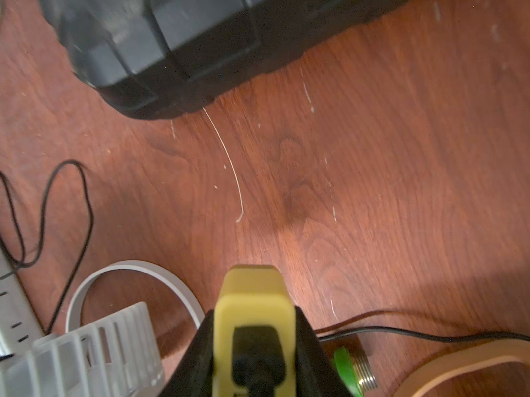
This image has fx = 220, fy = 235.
In the approach direction, what's the distance between the fingertips and the white power strip?
(A) 0.019 m
(B) 0.034 m
(C) 0.060 m
C

Measure the sideways offset of the white power strip from the jaws.
(A) 0.216 m right
(B) 0.216 m left
B

Looking at the wrist camera feed, what's the up/down separation between the white power strip and the gripper's pointing line?
(A) 0.090 m up
(B) 0.090 m down
B

